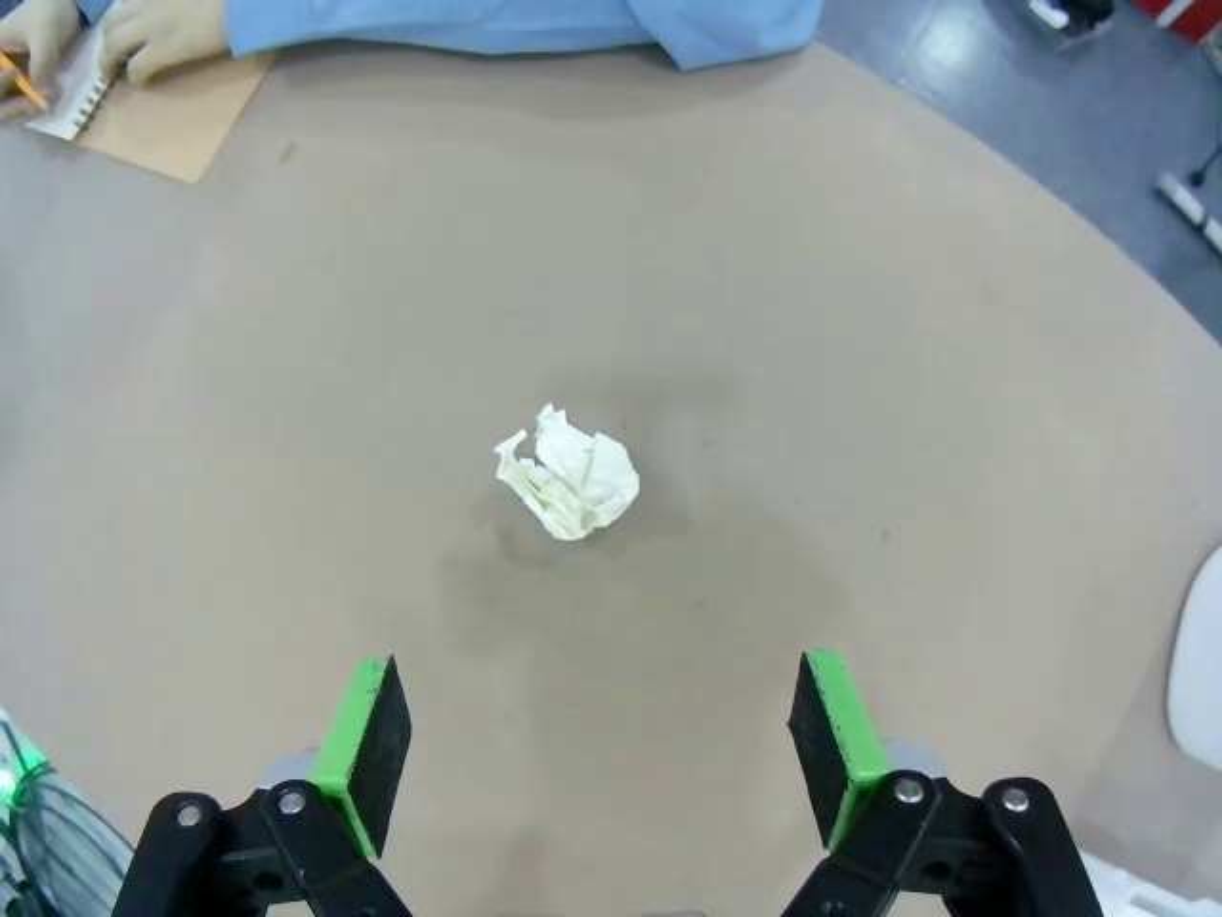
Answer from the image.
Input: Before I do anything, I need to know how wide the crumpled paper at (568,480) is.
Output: 49 mm
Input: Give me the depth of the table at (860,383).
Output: 298 mm
